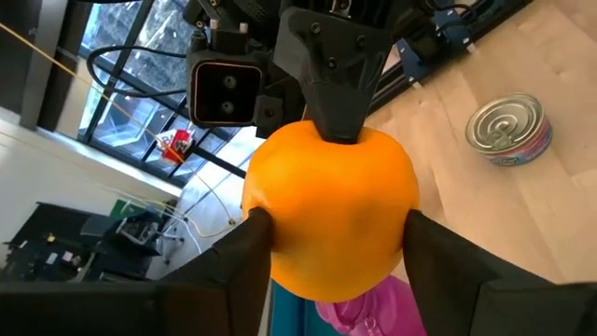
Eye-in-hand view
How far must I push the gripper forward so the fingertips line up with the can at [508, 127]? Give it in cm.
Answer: 26.2
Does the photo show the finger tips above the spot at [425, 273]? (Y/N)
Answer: Y
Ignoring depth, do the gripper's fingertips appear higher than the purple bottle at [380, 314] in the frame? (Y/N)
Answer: Y
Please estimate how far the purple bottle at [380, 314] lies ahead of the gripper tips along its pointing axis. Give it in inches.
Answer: 4.2
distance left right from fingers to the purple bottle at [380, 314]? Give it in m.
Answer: right 0.058
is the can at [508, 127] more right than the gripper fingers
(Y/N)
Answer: Y
